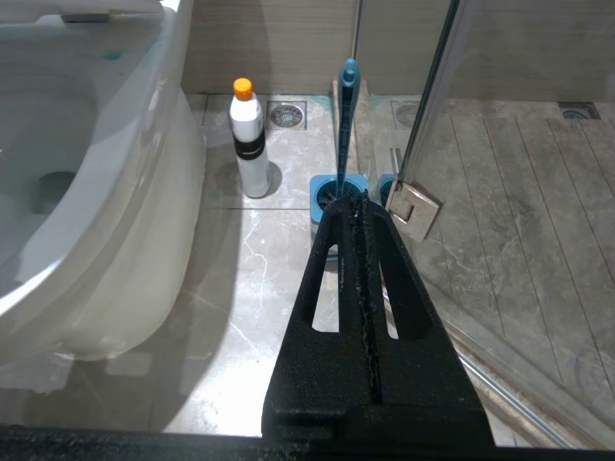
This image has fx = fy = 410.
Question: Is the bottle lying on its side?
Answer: No, the bottle is standing upright.

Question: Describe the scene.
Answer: A black gripper points down at a bathroom floor with shiny grey tiles. A white toilet is on the left, with a white bottle and a blue-handled brush in a holder near the wall. A glass panel on the right separates off an area with grey, plank-like flooring.

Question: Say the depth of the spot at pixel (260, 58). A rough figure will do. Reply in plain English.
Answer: The scene depth at the spot at pixel (260, 58) is 887 mm.

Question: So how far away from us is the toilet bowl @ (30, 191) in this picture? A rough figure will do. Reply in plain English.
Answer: The scene depth at the toilet bowl @ (30, 191) is 605 mm.

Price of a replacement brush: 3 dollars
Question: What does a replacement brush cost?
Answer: 3 dollars

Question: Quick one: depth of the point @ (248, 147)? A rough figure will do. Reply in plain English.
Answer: The point @ (248, 147) sits 712 mm from the camera.

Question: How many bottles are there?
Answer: There is one bottle.

